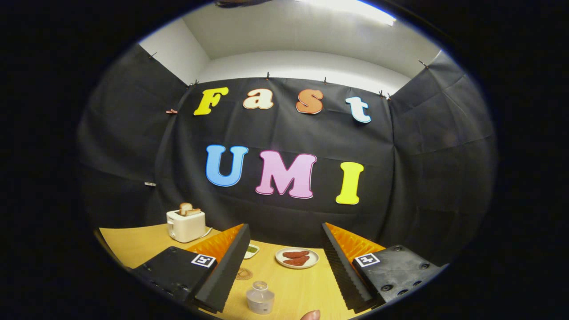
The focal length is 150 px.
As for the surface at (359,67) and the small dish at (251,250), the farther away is the surface at (359,67).
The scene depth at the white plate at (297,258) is 49.4 cm.
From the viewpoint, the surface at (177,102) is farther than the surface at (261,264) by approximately 60.0 cm.
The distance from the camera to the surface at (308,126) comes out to 90.4 cm.
